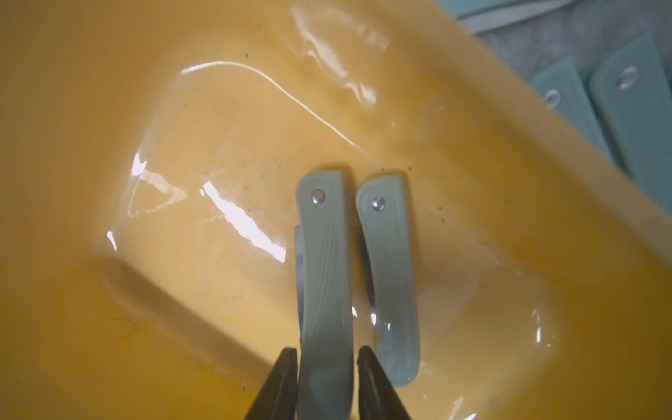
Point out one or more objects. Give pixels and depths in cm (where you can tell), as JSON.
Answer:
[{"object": "green fruit knife", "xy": [324, 261]}, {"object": "yellow box", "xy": [109, 109], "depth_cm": 9.2}]

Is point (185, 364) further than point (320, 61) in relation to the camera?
Yes

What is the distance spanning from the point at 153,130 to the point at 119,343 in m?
0.096

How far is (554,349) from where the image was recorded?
12.2 centimetres

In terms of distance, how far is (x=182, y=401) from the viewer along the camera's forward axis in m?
0.114

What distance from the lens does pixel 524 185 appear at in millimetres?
103

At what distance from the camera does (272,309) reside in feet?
0.404

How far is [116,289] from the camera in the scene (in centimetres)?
12.3

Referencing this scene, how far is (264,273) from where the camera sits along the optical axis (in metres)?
0.119

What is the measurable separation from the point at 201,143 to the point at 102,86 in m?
0.036

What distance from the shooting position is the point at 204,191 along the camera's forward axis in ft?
0.366

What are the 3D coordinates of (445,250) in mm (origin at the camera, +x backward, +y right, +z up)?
(-115, 58, -14)

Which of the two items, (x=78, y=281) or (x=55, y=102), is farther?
(x=78, y=281)

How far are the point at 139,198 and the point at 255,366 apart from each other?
10.1 cm

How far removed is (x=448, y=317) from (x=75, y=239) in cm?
18.2

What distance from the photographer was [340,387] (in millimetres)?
80

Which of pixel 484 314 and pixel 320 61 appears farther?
pixel 484 314

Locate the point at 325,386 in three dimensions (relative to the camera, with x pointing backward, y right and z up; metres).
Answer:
(-0.080, 0.000, -0.053)
